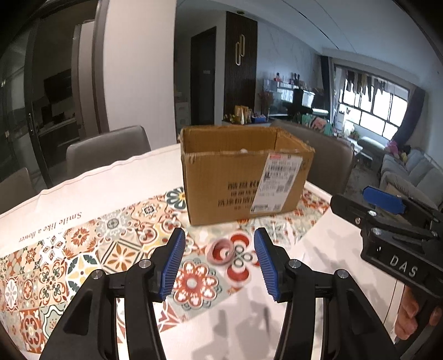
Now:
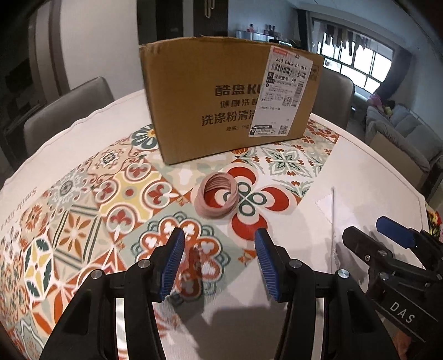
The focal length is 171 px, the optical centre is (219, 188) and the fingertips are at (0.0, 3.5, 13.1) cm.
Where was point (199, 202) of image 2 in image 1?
[209, 255]
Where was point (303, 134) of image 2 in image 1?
[296, 207]
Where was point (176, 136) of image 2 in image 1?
[200, 210]
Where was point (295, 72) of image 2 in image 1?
[287, 169]
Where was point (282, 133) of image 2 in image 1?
[276, 209]
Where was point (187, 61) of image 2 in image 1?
[210, 169]
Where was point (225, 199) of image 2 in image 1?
[226, 255]
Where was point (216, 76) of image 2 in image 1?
[229, 177]
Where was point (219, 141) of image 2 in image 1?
[229, 215]
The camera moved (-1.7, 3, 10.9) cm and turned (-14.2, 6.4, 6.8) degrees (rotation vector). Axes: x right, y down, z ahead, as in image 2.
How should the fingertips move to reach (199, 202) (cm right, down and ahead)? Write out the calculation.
Same point in image 1: (209, 255)
Lens distortion: too large to triangulate
Depth: about 15.0 cm
Right of the camera = (x - centre x) * depth / focal length = (199 - 219) * 15.0 / 171 = -1.8 cm
Down from the camera = (y - centre y) * depth / focal length = (202 - 188) * 15.0 / 171 = 1.2 cm
From the fingertips = (right, down, depth) - fingertips = (-1.8, 1.2, 15.0) - (0.0, 3.5, 13.1) = (-1.8, -2.3, 1.9) cm
Between the fingers? no
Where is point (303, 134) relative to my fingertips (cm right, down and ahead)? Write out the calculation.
Same point in image 1: (296, 207)
Lens distortion: too large to triangulate
Depth: about 25.5 cm
Right of the camera: about 14.3 cm
Down from the camera: about -9.3 cm
From the fingertips = (right, down, depth) - fingertips = (14.3, -9.3, 25.5) - (0.0, 3.5, 13.1) = (14.3, -12.8, 12.4) cm
Between the fingers? no
